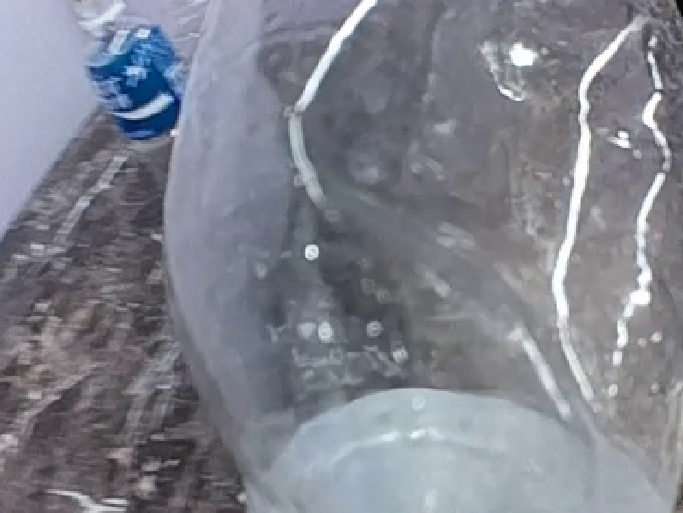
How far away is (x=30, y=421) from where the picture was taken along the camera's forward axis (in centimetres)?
43.4

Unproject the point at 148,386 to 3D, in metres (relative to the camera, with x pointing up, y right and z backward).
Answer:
(-0.086, -0.133, -0.413)

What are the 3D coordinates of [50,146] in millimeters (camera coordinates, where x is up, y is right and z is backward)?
(158, -401, -808)

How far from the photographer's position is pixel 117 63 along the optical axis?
1.354 feet

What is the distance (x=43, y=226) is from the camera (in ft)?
2.131

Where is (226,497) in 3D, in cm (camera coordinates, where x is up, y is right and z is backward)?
(-13.1, -6.6, -32.9)

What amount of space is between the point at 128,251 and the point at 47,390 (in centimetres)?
14.5

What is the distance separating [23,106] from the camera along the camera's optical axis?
2.502ft

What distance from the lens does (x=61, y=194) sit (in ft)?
2.255

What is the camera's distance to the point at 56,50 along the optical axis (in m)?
0.824

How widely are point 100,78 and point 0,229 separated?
1.324 feet

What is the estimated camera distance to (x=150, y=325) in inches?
18.00

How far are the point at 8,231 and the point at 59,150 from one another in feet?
0.616

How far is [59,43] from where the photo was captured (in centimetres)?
83.0

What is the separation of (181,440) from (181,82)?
0.252 m

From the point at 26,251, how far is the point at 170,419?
0.349 meters

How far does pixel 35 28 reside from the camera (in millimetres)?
785
